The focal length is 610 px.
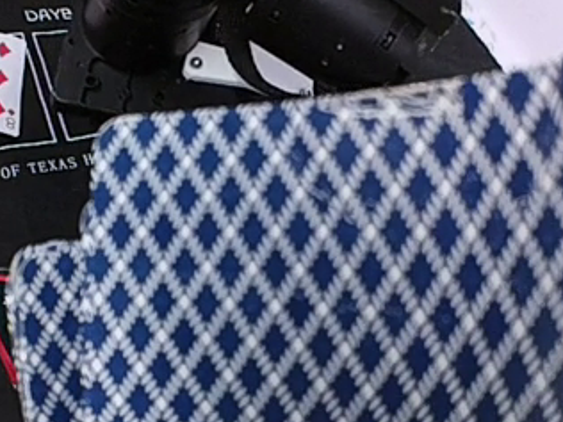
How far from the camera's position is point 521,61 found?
2.111ft

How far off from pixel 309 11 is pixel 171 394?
0.16m

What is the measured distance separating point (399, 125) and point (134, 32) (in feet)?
0.68

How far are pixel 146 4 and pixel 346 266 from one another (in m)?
0.19

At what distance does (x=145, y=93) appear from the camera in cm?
26.6

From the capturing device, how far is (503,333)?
0.146 ft

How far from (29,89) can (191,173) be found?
0.33m

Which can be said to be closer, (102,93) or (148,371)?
(148,371)

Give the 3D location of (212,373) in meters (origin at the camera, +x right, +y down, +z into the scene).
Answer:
(-0.006, 0.014, 0.050)

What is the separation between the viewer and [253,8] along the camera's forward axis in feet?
0.64

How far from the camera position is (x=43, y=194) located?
0.31 meters

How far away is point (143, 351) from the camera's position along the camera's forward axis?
5.0 cm

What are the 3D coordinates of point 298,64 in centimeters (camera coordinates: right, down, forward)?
(0.6, -5.1, 20.7)

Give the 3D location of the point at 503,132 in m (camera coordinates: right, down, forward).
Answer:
(0.017, -0.006, 0.044)

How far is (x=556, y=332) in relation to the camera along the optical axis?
4.2 cm

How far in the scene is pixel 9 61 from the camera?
341mm

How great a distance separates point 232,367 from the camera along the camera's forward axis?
0.05m

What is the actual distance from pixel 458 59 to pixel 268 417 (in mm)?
588

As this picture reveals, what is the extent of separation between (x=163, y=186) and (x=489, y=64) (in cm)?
62.4

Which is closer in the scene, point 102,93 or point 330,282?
point 330,282

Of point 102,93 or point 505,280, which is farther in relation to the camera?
point 102,93
